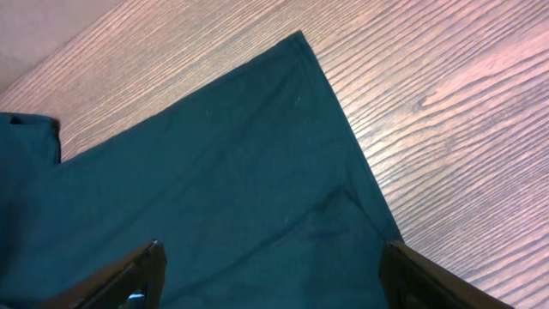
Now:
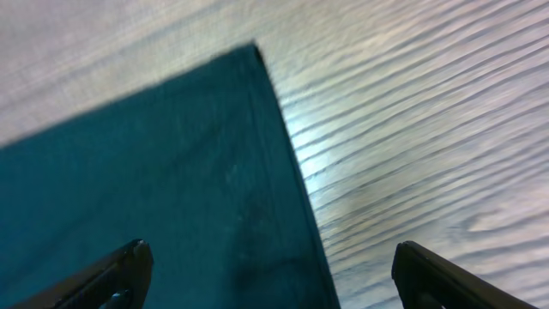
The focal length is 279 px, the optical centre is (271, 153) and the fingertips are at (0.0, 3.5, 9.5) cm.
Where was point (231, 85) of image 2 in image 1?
[290, 55]
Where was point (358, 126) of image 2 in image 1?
[355, 65]
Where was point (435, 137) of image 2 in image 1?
[397, 63]
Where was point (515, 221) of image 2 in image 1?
[445, 96]
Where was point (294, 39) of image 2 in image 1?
[313, 26]
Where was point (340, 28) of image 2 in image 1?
[338, 16]
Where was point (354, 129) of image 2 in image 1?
[353, 66]
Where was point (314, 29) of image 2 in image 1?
[323, 19]
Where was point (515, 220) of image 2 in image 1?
[445, 95]
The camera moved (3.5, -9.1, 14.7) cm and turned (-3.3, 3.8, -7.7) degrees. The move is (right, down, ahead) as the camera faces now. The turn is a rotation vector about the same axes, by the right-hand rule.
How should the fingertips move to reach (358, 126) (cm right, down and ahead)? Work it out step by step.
Same point in image 1: (355, 65)
Lens distortion: small
Without the rotation = (355, 65) rotated by (3.3, -3.8, 7.7) degrees = (349, 60)
Disparity in y = 60 - 126 = -66 px
Pixels from centre = 60 - 153 = -93 px
Depth = (focal length * move down - pixels from centre * move ahead) / disparity = (279 * (-9.1) - (-93) * 14.7) / (-66) = (-2538.9 - (-1367.1)) / (-66) = -1171.8 / (-66) = 17.8 cm
Right of the camera = (x - centre x) * depth / focal length = (358 - 271) * 17.8 / 279 = 5.6 cm
Down from the camera = (y - centre y) * depth / focal length = (126 - 153) * 17.8 / 279 = -1.7 cm
Offset = (right, down, depth) - fingertips = (5.6, -1.7, 17.8) - (0.0, 3.5, 9.5) = (5.6, -5.2, 8.3) cm
Between the fingers? no
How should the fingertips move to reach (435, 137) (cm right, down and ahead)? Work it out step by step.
Same point in image 1: (397, 63)
Lens distortion: small
Without the rotation = (397, 63) rotated by (3.3, -3.8, 7.7) degrees = (389, 64)
Disparity in y = 64 - 137 = -73 px
Pixels from centre = 64 - 153 = -89 px
Depth = (focal length * move down - pixels from centre * move ahead) / disparity = (279 * (-9.1) - (-89) * 14.7) / (-73) = (-2538.9 - (-1308.3)) / (-73) = -1230.6 / (-73) = 16.9 cm
Right of the camera = (x - centre x) * depth / focal length = (435 - 271) * 16.9 / 279 = 9.9 cm
Down from the camera = (y - centre y) * depth / focal length = (137 - 153) * 16.9 / 279 = -1.0 cm
Offset = (right, down, depth) - fingertips = (9.9, -1.0, 16.9) - (0.0, 3.5, 9.5) = (9.9, -4.5, 7.4) cm
Between the fingers? no
